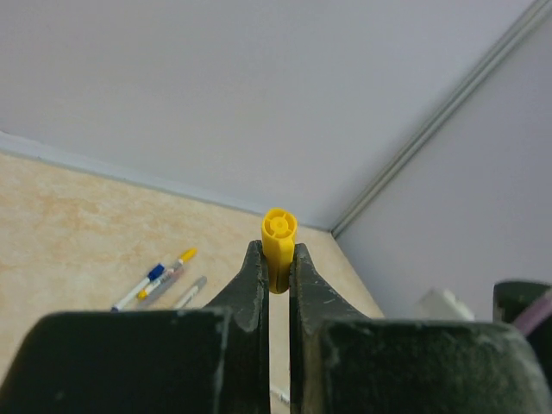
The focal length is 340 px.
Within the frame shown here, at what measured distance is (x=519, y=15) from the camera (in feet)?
2.425

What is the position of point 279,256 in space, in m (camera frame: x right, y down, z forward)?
(-0.001, 0.017, 0.118)

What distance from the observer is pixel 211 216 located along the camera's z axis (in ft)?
2.261

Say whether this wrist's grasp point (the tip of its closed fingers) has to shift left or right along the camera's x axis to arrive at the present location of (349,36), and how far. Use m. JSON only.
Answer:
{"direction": "right", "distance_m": 0.127}

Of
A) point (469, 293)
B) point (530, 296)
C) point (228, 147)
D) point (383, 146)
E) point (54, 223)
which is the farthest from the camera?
point (383, 146)

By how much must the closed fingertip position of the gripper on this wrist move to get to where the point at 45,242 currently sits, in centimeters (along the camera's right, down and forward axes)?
(-30.0, 2.6, 27.4)

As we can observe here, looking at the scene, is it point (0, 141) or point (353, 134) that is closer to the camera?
point (0, 141)

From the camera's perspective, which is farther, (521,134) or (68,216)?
(521,134)

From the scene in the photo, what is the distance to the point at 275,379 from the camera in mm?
483

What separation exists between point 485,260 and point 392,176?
312 mm

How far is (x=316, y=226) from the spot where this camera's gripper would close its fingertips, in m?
0.836

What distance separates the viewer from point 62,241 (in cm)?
44.0

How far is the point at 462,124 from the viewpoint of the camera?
813 millimetres

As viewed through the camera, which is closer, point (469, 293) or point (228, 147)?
point (228, 147)

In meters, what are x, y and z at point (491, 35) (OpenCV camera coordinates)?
(0.474, -0.386, 0.749)

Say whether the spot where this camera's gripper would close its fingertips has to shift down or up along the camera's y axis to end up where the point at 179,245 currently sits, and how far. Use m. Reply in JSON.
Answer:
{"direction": "down", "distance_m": 0.045}

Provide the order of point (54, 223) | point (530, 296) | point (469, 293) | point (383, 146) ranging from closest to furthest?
1. point (530, 296)
2. point (54, 223)
3. point (469, 293)
4. point (383, 146)

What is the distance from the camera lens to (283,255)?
11.7 cm

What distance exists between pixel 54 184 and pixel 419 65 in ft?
2.411

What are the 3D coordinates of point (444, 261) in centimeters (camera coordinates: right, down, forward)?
(38.2, 12.6, 78.0)

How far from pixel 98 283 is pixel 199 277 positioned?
154 mm

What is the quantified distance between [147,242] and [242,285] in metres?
0.480

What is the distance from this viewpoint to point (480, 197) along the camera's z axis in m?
0.752

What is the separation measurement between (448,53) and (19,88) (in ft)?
2.646

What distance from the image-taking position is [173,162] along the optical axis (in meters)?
0.653

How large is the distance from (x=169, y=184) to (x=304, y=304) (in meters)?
0.640

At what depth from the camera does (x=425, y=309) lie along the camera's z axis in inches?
9.63
